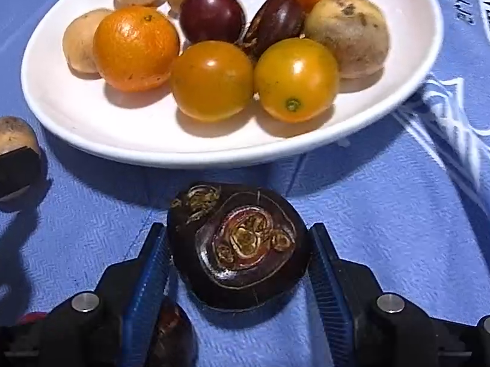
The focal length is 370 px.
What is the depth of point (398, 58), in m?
0.177
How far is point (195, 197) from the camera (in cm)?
11.7
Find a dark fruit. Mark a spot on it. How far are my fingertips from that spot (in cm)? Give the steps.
Where the fingertips would meet: at (242, 240), depth ≈ 12.9 cm
Dark fruit: at (212, 15), depth ≈ 18.8 cm
Forward = object depth − fingertip depth = 18.8 − 12.9 = 5.9 cm
Right of the fingertips ≈ -1.5 cm
Down from the fingertips ≈ -10.2 cm
Straight-line distance = √(forward² + right² + down²) = √(5.9² + (-1.5)² + (-10.2)²) = 11.9 cm
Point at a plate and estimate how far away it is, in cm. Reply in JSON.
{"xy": [142, 128], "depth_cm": 18.3}
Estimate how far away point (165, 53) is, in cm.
17.8
